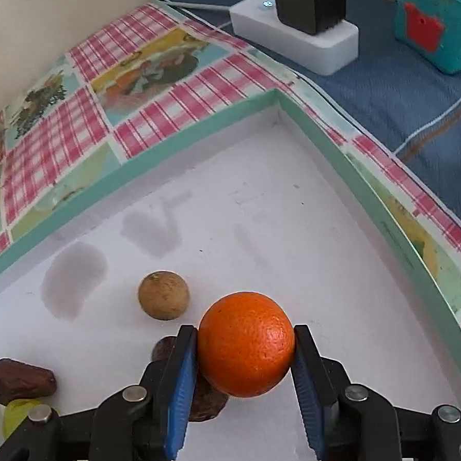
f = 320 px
Query: First claim: the small tan fruit at x=163, y=294 is closer to the camera than the orange at x=246, y=350. Second claim: the orange at x=246, y=350 is closer to the camera than the small tan fruit at x=163, y=294. Which should be accepted, the second claim or the first claim?
Result: The second claim
Query: If the gripper drifted off the orange at x=246, y=350 and ended up over the small tan fruit at x=163, y=294, which way did it drift, left or right?
Result: Left
Query: If the robot clears objects from left to right in the image, which does it pick first, the small tan fruit at x=163, y=294 or the orange at x=246, y=350?
Result: The small tan fruit
Query: If the picture loses rows of pixels from its bottom, does the small tan fruit at x=163, y=294 outlast the dark brown fruit at x=208, y=404?
Result: Yes
Query: If the gripper always grabs whichever remaining object is closest to the camera, would it grab the orange at x=246, y=350 later than the small tan fruit at x=163, y=294?
Result: No
